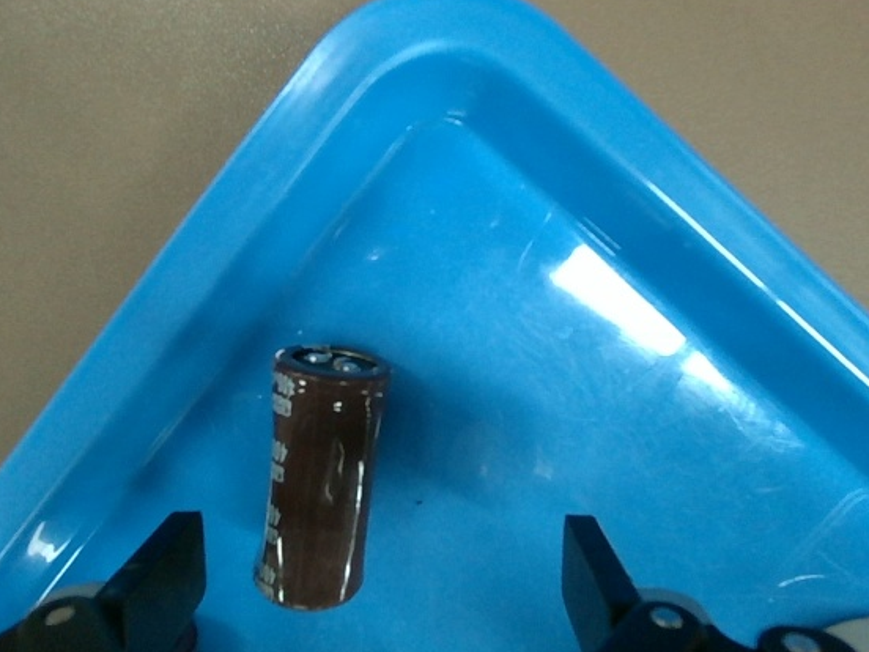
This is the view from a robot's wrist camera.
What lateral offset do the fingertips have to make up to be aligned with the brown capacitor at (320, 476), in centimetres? left: 1.3
